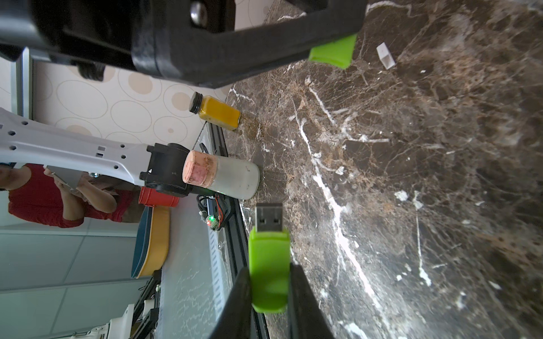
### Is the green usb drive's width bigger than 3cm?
no

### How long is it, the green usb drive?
4.9cm

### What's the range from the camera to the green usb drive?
8.4cm

